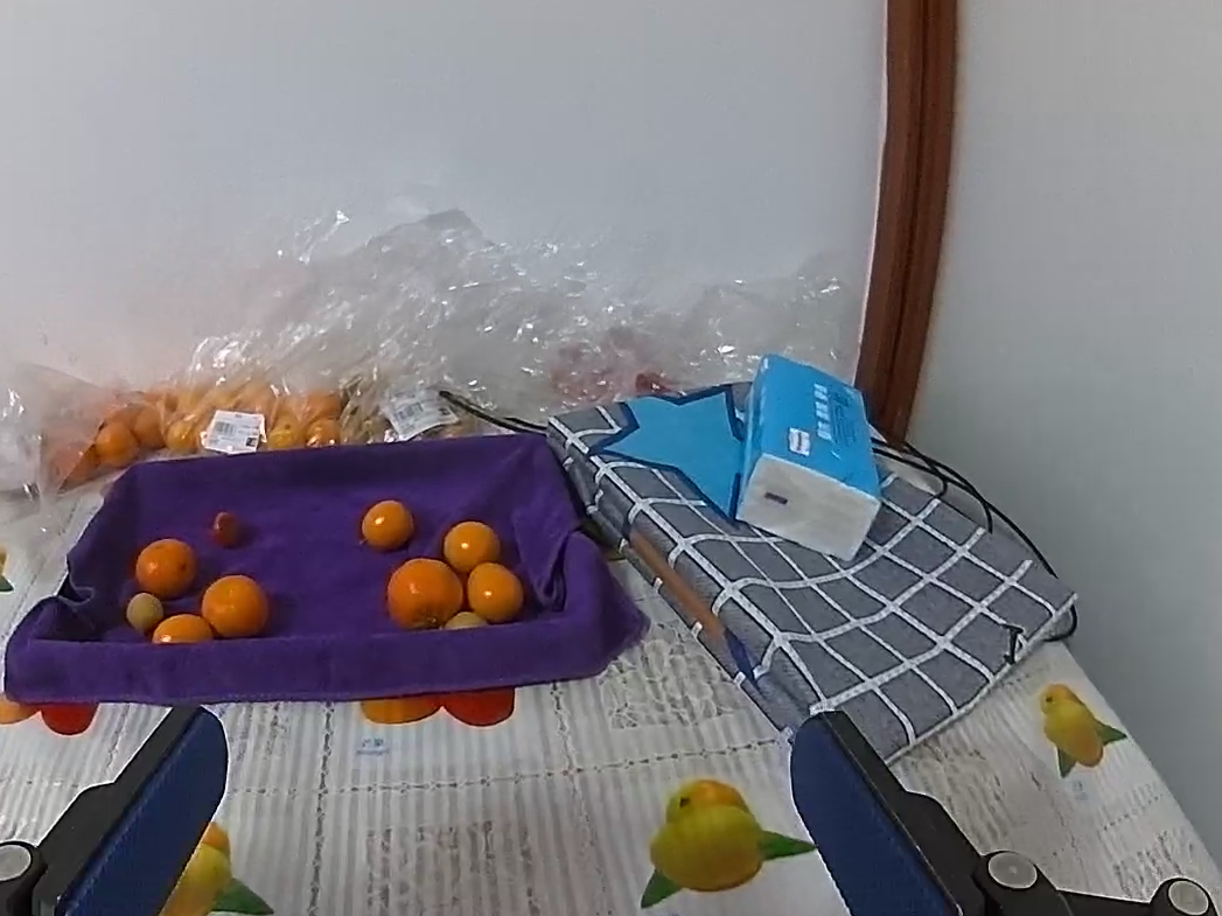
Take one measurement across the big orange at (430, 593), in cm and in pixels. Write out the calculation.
True size ≈ 4.3 cm
Endpoints: (386, 593), (463, 593)
Size in the image = 463 − 386 = 77 px
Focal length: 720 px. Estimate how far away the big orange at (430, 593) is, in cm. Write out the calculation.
Distance from the camera = focal length × true size / size in the image = 720 × 4.3 / 77 = 40.2 cm
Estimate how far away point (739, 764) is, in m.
0.329
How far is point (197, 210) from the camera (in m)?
0.569
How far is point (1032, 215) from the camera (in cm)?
45.4
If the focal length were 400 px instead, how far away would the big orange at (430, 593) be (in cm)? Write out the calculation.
Distance from the camera = focal length × true size / size in the image = 400 × 4.3 / 77 = 22.3 cm
